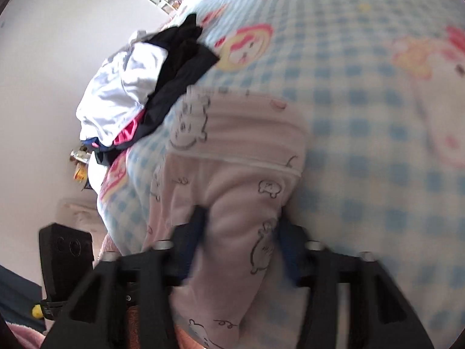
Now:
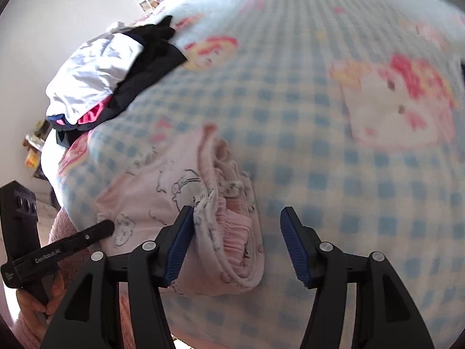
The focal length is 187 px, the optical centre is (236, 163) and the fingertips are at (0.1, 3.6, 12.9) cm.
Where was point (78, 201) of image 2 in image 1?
[121, 229]
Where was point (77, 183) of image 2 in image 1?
[119, 209]
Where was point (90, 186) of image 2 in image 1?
[132, 213]
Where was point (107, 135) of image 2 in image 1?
[143, 157]
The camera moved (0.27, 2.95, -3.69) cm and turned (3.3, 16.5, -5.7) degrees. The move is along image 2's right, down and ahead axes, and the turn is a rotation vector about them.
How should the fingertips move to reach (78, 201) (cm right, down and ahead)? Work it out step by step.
Match in image 1: (121, 229)
Lens distortion: too large to triangulate
Depth by eye ~ 18.8 cm
Right of the camera ~ -22.0 cm
Down from the camera ~ 5.3 cm
From the fingertips = (right, down, depth) - fingertips = (-22.0, 5.3, 18.8) - (0.1, 3.6, 12.9) = (-22.1, 1.7, 5.9) cm
Would the fingertips close on that exact spot? no
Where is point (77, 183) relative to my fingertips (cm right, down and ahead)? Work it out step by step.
Match in image 1: (119, 209)
Lens distortion: too large to triangulate
Depth by eye ~ 20.2 cm
Right of the camera ~ -23.6 cm
Down from the camera ~ 2.9 cm
From the fingertips = (right, down, depth) - fingertips = (-23.6, 2.9, 20.2) - (0.1, 3.6, 12.9) = (-23.7, -0.7, 7.3) cm
Would the fingertips close on that exact spot? no
